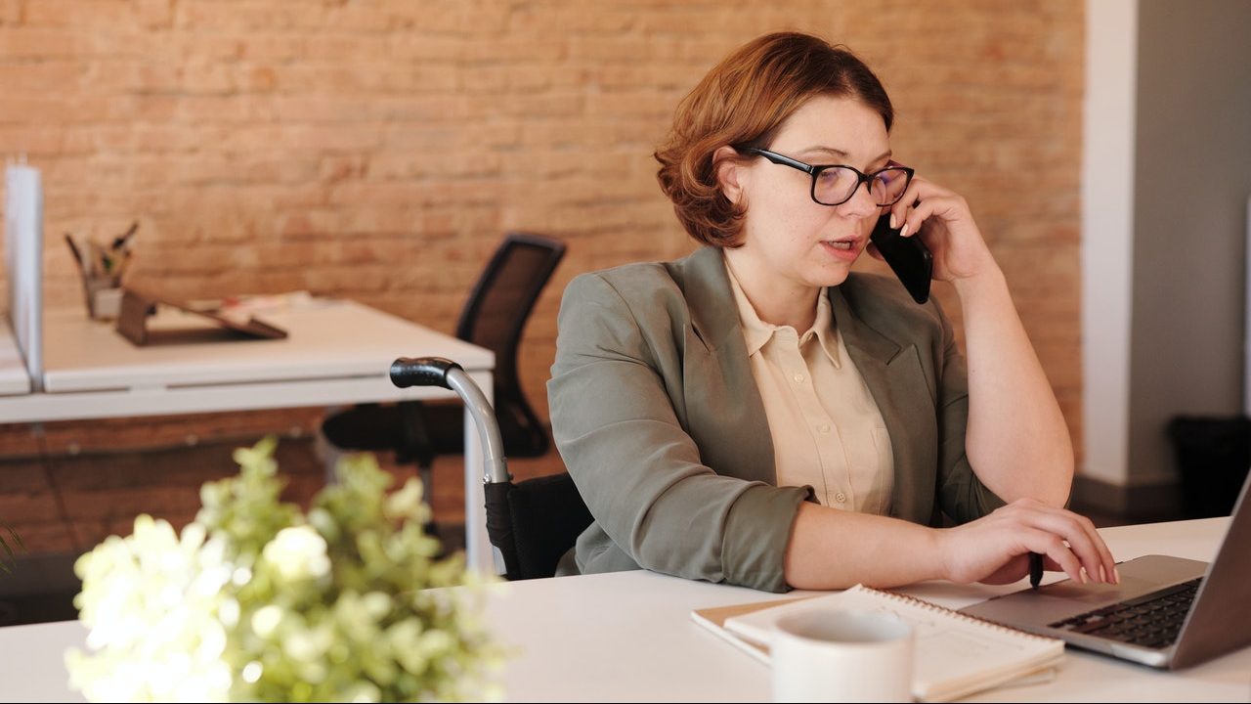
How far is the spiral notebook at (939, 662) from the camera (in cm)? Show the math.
Endpoints: (691, 615), (1062, 657)
Actual size ≈ 28.4 cm
Apparent size = sqrt((1062 - 691)^2 + (657 - 615)^2) = 373 px
Focal length ≈ 1310 px
Distance = focal length * actual size / apparent size = 1310 * 28.4 / 373 = 99.7 cm
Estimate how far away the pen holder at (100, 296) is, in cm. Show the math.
Endpoints: (104, 277), (104, 321)
Actual size ≈ 11.8 cm
Apparent size = 321 - 277 = 44 px
Distance = focal length * actual size / apparent size = 1310 * 11.8 / 44 = 351.3 cm
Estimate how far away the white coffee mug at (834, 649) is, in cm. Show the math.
Endpoints: (770, 655), (914, 655)
Actual size ≈ 8.9 cm
Apparent size = 914 - 770 = 144 px
Distance = focal length * actual size / apparent size = 1310 * 8.9 / 144 = 81.0 cm
